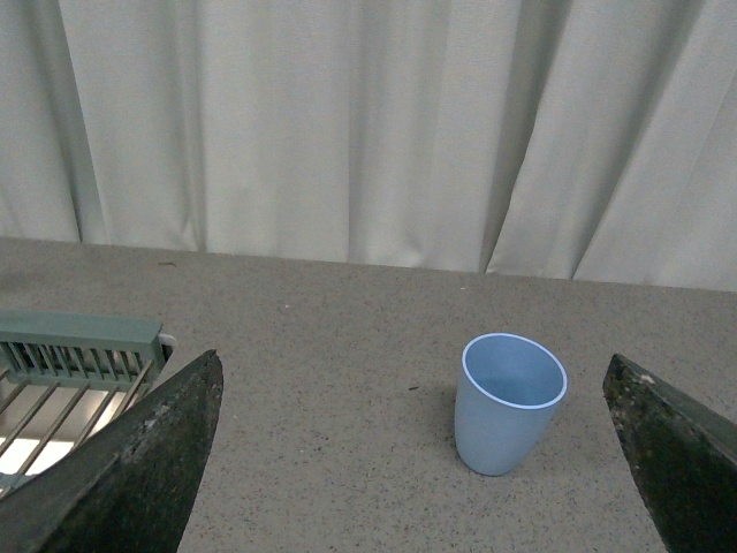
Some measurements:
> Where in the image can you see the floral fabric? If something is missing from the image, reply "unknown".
unknown
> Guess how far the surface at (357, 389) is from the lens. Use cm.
roughly 45.8 cm
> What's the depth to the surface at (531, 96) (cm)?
roughly 54.1 cm
